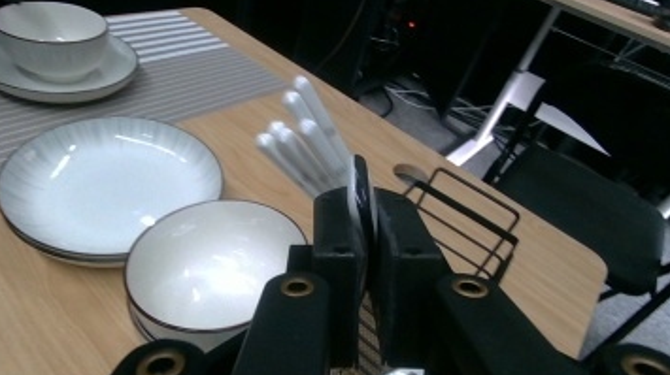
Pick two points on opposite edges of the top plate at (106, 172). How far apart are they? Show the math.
Physical size ≈ 17.5 cm
Opposite edges: (22, 235), (181, 131)
Apparent size = √((181 - 22)² + (235 - 131)²) = 190 px
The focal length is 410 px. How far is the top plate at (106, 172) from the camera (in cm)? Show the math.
Distance = focal length × physical size / apparent size = 410 × 17.5 / 190 = 37.8 cm
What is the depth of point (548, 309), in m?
0.417
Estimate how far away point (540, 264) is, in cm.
46.6
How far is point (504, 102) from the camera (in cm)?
177.8
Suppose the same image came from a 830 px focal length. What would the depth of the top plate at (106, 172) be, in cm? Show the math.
Distance = focal length × physical size / apparent size = 830 × 17.5 / 190 = 76.4 cm
